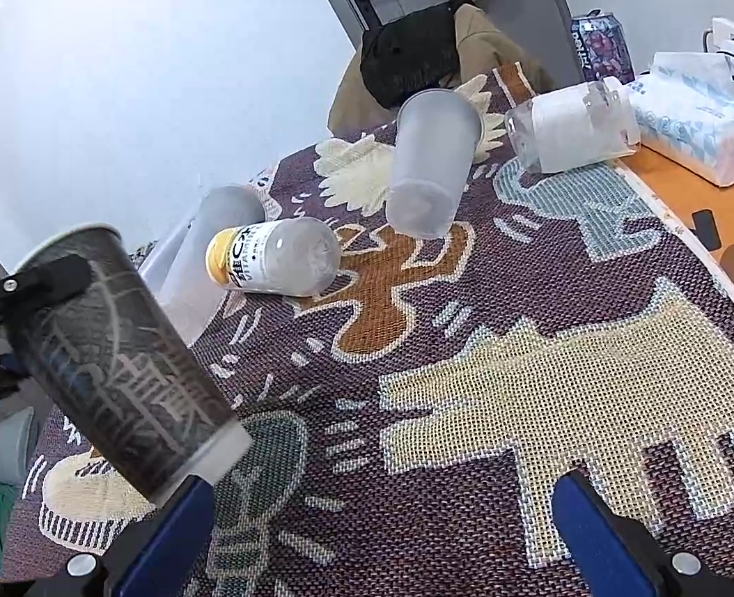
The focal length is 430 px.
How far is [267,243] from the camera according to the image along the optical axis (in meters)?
0.321

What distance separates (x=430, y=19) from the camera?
853 millimetres

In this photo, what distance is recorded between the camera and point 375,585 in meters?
0.148

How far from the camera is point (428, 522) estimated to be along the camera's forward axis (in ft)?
0.521

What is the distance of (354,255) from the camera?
0.366m

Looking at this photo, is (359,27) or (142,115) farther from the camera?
(142,115)

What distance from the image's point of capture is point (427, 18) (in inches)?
33.71

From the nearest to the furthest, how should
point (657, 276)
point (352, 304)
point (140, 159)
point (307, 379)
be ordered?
point (657, 276) → point (307, 379) → point (352, 304) → point (140, 159)

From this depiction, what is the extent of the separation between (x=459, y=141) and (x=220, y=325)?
272mm

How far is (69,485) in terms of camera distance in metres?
0.307

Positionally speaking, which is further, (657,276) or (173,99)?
(173,99)

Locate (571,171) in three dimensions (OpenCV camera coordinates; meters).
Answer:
(0.168, -0.111, 0.318)

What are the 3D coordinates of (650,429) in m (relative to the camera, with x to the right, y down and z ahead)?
(0.117, 0.051, 0.142)

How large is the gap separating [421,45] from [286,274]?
2.723 ft

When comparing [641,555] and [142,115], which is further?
[142,115]

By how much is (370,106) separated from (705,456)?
3.619ft

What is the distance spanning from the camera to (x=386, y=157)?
1.718ft

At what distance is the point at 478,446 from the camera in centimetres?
17.7

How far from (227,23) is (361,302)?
5.803ft

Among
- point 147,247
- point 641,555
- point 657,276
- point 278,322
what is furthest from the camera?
point 147,247

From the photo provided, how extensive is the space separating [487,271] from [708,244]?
6.02 inches

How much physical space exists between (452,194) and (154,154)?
2001 mm

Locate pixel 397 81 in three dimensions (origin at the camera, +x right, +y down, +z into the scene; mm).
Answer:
(72, -541, 965)
